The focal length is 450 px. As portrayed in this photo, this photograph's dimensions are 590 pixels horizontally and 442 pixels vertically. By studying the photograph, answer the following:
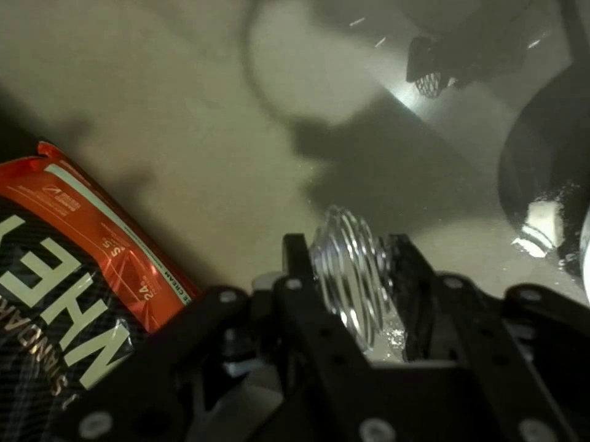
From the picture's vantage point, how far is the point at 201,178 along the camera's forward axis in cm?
41.6

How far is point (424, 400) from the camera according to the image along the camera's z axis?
0.289 feet

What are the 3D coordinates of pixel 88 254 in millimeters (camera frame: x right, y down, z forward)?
(-180, 29, 382)

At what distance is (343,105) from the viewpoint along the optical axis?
34.3cm

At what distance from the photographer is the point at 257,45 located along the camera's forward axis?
34.3 centimetres

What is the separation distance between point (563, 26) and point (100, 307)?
15.55 inches

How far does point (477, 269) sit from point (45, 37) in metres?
0.429

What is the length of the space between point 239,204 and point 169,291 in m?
0.113

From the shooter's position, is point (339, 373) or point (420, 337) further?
point (420, 337)

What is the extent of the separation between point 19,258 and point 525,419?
1.210 feet

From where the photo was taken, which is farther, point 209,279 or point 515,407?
point 209,279

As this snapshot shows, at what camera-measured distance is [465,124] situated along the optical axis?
0.321 m

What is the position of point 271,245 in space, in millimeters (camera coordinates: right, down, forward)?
(-23, 23, 424)

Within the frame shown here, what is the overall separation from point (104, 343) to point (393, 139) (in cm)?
29.4

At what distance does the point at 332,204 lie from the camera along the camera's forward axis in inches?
15.08

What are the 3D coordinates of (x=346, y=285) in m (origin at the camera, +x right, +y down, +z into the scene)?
(0.019, 0.024, 0.166)

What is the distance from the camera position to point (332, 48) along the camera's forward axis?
32.7 centimetres

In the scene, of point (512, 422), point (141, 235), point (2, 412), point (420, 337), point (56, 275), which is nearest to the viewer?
point (512, 422)

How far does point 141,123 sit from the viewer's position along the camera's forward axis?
0.410m

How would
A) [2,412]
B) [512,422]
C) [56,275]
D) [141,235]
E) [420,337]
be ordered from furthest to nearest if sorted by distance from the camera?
[141,235], [56,275], [2,412], [420,337], [512,422]

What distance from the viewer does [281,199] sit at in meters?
0.398

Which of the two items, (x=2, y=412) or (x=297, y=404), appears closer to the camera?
(x=297, y=404)

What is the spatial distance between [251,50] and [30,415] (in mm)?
324
